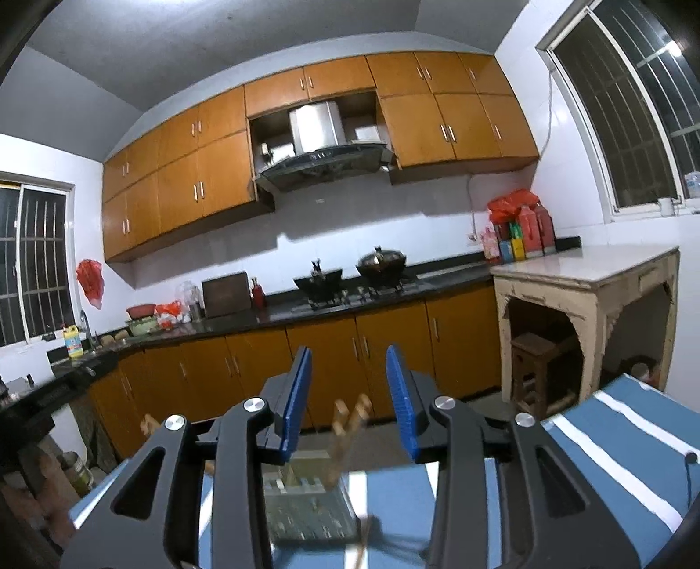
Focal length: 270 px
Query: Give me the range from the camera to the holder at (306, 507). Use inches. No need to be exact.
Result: 9 inches
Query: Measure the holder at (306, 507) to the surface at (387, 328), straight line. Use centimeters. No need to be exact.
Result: 118 centimeters
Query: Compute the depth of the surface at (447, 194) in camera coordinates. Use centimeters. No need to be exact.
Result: 186 centimeters
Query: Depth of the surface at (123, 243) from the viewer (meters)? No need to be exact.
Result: 1.62 meters
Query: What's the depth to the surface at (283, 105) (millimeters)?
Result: 1491 millimeters
